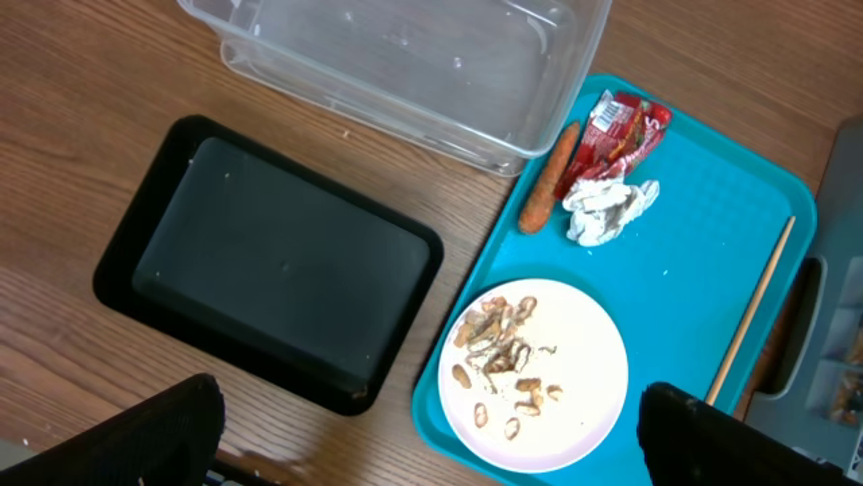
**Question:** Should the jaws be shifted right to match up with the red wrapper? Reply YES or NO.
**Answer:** YES.

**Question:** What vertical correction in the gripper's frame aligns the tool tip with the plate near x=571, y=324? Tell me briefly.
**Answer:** You'd move 0.191 m down.

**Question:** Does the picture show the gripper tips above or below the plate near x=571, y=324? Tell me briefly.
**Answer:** The gripper tips appear below the plate near x=571, y=324 in the picture.

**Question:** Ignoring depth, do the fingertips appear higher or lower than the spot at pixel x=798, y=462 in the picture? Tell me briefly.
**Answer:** In the picture, the fingertips appear higher than the spot at pixel x=798, y=462.

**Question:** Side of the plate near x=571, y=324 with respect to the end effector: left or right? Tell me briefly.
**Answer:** Right.

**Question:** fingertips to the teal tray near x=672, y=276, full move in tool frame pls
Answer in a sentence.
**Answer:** It's 0.250 m to the right, 0.158 m down and 0.324 m forward in the gripper's frame.

